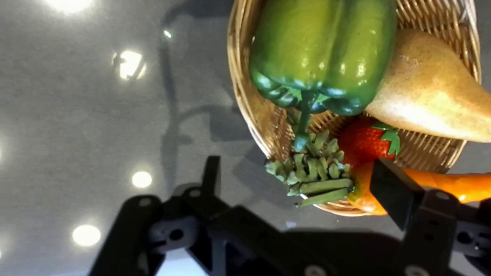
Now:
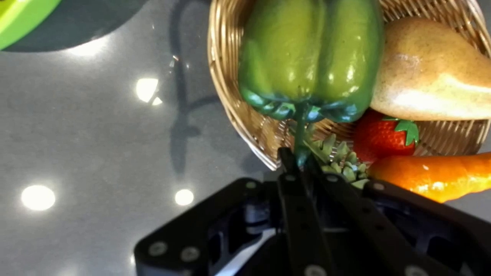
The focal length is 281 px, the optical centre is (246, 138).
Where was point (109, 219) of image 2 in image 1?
[79, 178]
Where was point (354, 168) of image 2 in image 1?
[340, 166]
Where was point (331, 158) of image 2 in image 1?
[320, 154]
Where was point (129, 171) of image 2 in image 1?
[112, 130]
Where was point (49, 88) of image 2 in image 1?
[45, 24]
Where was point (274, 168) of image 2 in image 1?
[266, 150]
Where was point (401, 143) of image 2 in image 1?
[384, 152]
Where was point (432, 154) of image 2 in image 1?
[407, 168]
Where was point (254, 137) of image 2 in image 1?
[254, 116]
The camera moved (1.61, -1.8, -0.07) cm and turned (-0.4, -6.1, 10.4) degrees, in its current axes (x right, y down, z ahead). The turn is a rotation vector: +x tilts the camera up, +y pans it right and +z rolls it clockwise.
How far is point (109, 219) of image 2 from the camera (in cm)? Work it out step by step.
In image 1: (79, 178)
Lens distortion: small
Without the rotation = (79, 178) rotated by (0.4, 6.1, -10.4) degrees = (126, 199)
Disparity in y = 199 - 219 = -20 px
Pixels from centre = 199 - 138 = 61 px
Depth = (focal length * move down - pixels from centre * move ahead) / disparity = (281 * (-1.8) - 61 * (-0.07)) / (-20) = (-505.8 - (-4.27)) / (-20) = -501.53 / (-20) = 25.1 cm
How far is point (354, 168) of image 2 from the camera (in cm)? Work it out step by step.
In image 1: (340, 166)
Lens distortion: small
Without the rotation = (340, 166) rotated by (0.4, 6.1, -10.4) degrees = (378, 144)
Disparity in x = 378 - 354 = 24 px
Pixels from centre = 378 - 246 = 132 px
Depth = (focal length * move right - pixels from centre * move ahead) / disparity = (281 * 1.61 - 132 * (-0.07)) / 24 = (452.41 - (-9.24)) / 24 = 461.65 / 24 = 19.2 cm
